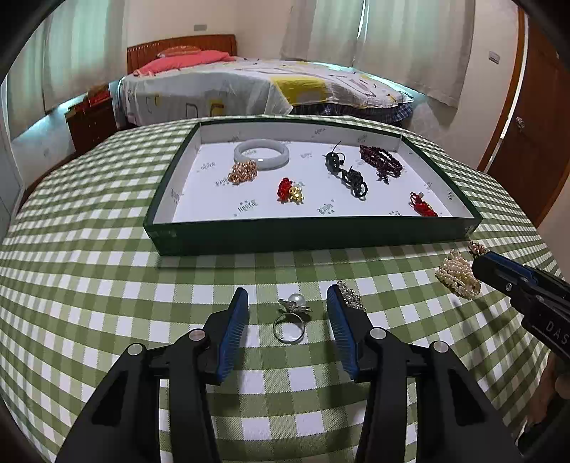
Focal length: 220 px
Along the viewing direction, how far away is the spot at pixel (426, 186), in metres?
0.265 m from the camera.
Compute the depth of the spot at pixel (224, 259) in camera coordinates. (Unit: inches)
The depth is 6.1 in.
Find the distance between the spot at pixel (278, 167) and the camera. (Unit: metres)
0.245 m from the camera.
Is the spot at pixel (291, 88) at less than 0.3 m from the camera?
no
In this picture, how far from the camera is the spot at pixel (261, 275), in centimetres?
It's about 15.0 cm away.
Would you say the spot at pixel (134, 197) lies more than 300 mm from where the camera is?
no
